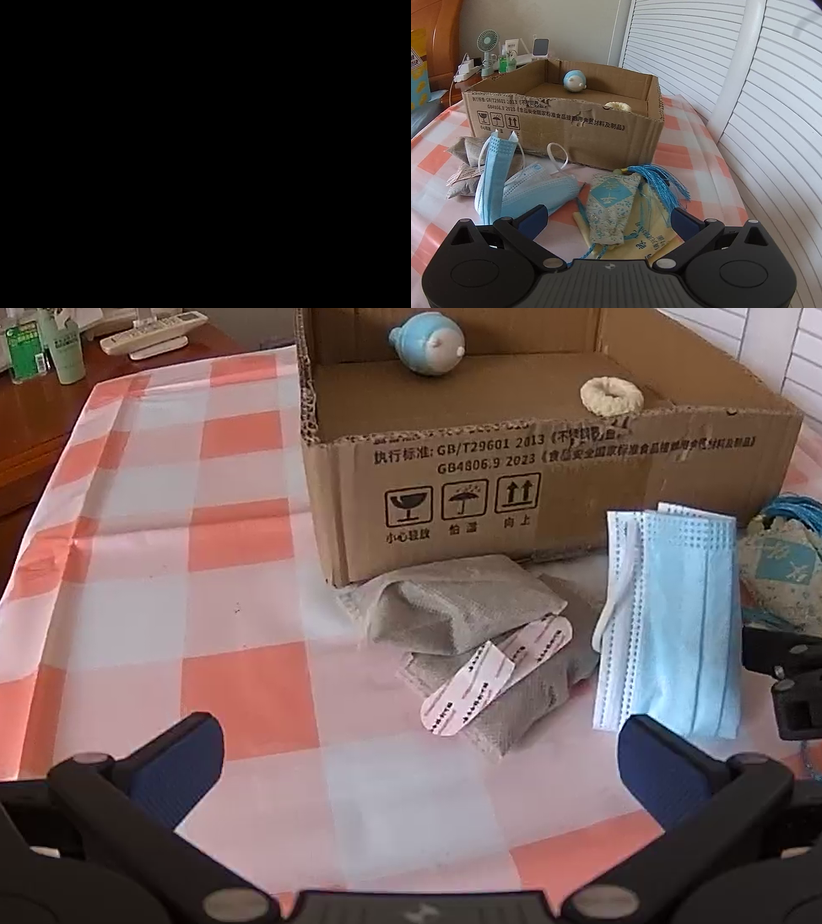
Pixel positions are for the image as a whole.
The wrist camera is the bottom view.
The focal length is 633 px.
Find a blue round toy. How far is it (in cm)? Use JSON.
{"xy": [427, 343], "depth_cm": 41.7}
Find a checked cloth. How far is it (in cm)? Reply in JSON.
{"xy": [158, 545], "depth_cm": 31.7}
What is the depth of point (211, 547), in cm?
31.8
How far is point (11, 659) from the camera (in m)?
0.256
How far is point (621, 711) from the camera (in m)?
0.225
